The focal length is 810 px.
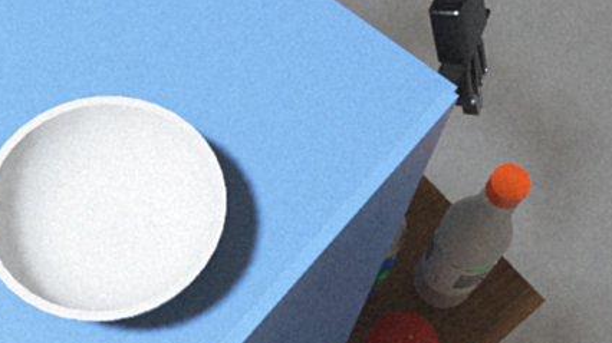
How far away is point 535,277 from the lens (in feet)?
5.888

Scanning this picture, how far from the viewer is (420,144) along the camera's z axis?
34.6 centimetres

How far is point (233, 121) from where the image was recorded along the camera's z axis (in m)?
0.337

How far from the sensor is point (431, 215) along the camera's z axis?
84.2cm

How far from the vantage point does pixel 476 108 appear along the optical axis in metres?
0.762

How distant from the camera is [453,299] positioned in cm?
77.2
